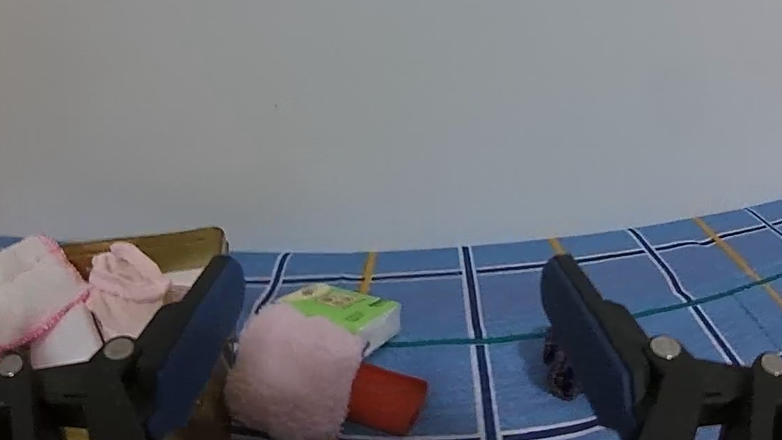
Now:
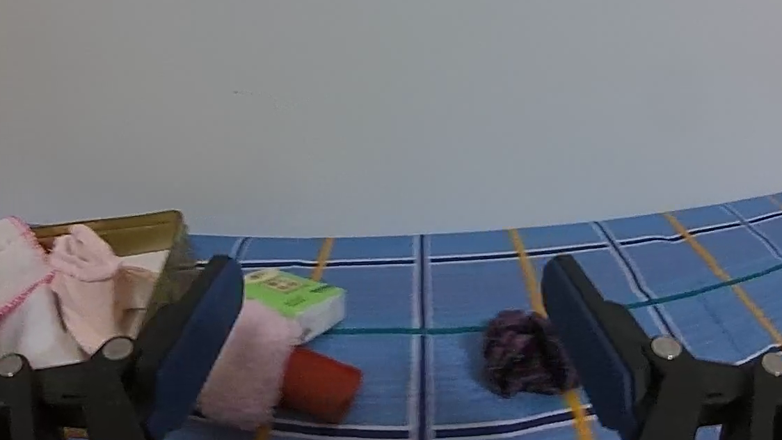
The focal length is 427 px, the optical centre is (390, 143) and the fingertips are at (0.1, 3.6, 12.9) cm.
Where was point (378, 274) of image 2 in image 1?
[428, 286]
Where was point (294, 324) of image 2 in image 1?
[357, 339]
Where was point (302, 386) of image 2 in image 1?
[370, 400]
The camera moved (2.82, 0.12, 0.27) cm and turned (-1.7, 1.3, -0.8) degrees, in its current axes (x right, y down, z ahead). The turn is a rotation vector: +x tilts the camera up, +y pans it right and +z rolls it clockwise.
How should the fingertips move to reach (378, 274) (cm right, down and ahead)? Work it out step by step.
Match in image 1: (428, 286)
Lens distortion: small
With the camera's turn undone = (428, 286) rotated by (1.7, -1.3, 0.8) degrees = (416, 272)
Disparity in x = 416 - 378 = 38 px
Pixels from centre = 416 - 390 = 26 px
Depth = (focal length × move right - pixels from centre × move ahead) / disparity = (427 × 2.82 - 26 × 0.27) / 38 = (1204.14 - 7.02) / 38 = 1197.12 / 38 = 31.5 cm
Right of the camera ≈ -0.9 cm
Down from the camera ≈ 10.0 cm
Offset = (right, down, depth) - fingertips = (-0.9, 10.0, 31.5) - (0.1, 3.6, 12.9) = (-1.0, 6.4, 18.6) cm
Between the fingers? no
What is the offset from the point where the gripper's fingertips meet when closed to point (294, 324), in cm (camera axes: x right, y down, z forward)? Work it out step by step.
Match in image 1: (357, 339)
Lens distortion: too large to triangulate
Estimated depth ≈ 19.9 cm
Right of the camera ≈ -4.9 cm
Down from the camera ≈ 9.2 cm
Offset = (right, down, depth) - fingertips = (-4.9, 9.2, 19.9) - (0.1, 3.6, 12.9) = (-5.0, 5.6, 7.0) cm
Between the fingers? no
